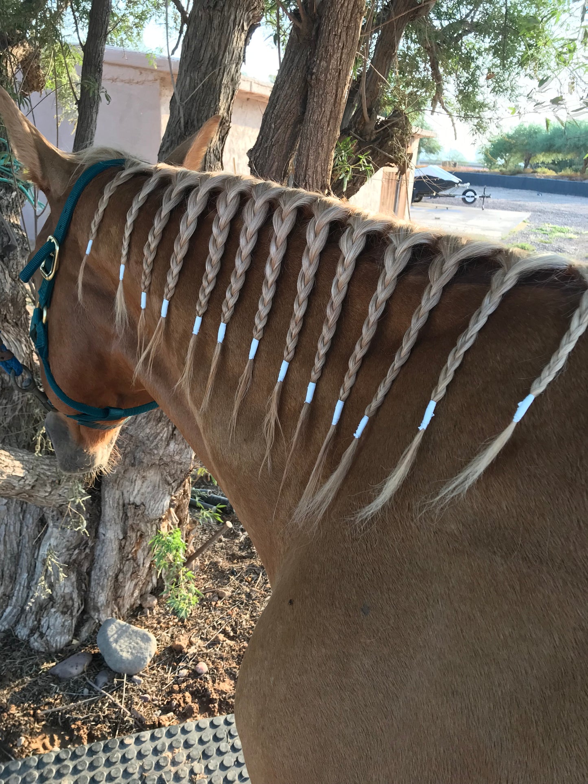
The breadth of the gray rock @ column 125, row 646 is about 19cm.
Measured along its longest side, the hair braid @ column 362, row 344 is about 53cm.
